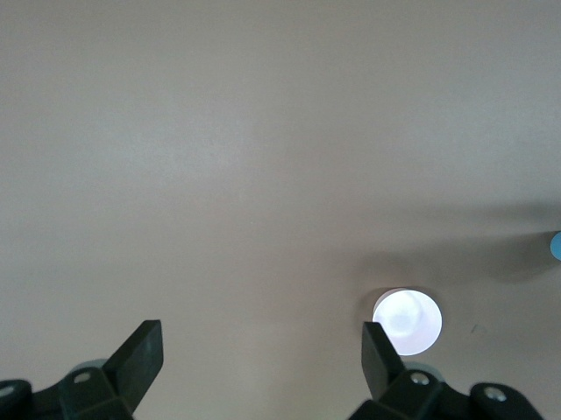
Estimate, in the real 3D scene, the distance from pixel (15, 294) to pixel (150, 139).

0.402 metres.

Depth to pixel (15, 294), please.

0.646 metres.

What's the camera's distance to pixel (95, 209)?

0.620 metres.

